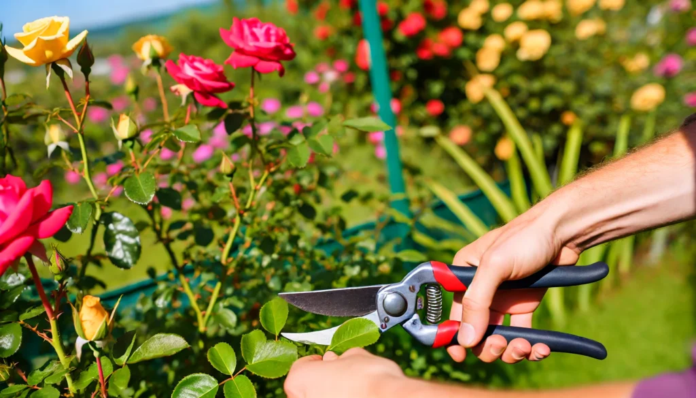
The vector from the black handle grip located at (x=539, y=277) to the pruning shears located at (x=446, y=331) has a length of 7.1 centimetres.
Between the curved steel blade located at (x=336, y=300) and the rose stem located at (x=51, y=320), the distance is 17.0 centimetres.
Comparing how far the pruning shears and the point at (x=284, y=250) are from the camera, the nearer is the pruning shears.
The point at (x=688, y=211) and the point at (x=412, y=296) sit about 19.7 centimetres from each other.
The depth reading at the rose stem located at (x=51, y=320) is 41.7 centimetres.
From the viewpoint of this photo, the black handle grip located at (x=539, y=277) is 49.3 centimetres away.
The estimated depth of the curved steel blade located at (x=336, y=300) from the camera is 48.2 centimetres.
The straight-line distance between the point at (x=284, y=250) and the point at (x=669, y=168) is 29.0 centimetres.
